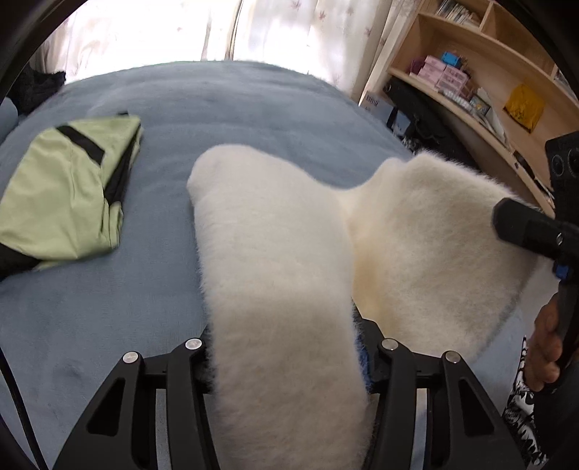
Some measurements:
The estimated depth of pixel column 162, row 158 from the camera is 29.5 centimeters.
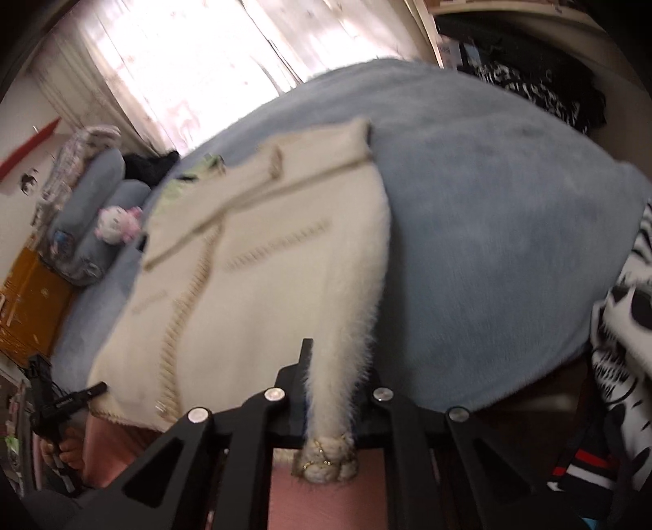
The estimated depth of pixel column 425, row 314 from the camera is 15.6 centimeters.
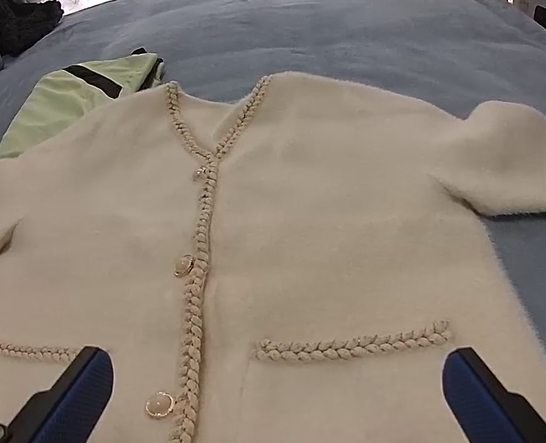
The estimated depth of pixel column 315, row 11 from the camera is 71.9 centimeters.
